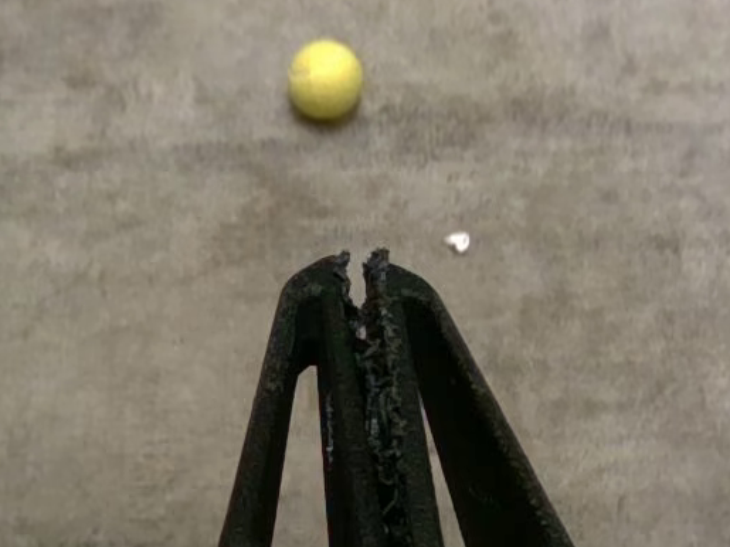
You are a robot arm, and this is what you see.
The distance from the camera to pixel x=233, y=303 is 71 cm.
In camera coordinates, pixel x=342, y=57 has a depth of 75 cm.
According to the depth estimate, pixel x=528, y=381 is 70 cm from the camera.
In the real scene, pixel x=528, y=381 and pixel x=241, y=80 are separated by 35 cm, point to point.
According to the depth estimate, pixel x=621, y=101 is 83 cm from the camera.
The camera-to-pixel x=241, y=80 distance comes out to 80 cm.
